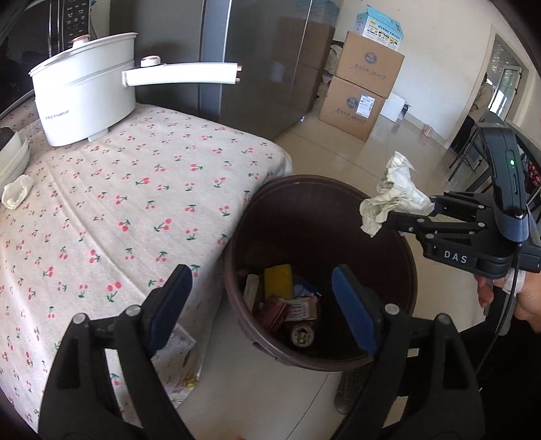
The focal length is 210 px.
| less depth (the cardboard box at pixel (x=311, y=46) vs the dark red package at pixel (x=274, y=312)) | the dark red package |
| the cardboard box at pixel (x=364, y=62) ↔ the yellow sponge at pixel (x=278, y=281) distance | 113.6 cm |
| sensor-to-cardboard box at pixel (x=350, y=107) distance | 99.2 cm |
